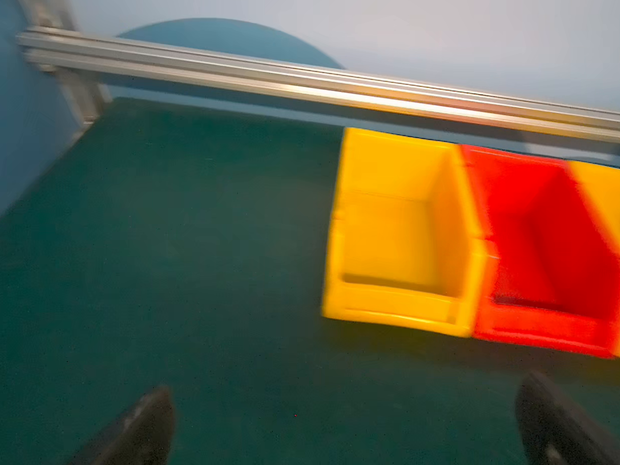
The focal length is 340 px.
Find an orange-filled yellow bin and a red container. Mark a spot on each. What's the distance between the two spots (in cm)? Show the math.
Orange-filled yellow bin: at (407, 262), depth ≈ 34.1 cm
Red container: at (554, 286), depth ≈ 32.9 cm
Offset in the image plane ≈ 14.3 cm
Depth offset = 34.1 - 32.9 = 1.2 cm
Distance = √(offset in the image plane² + depth offset²) = √(14.3² + 1.2²) = 14.4 cm
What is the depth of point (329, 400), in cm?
25.5
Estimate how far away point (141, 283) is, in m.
0.30
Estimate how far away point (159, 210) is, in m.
0.35
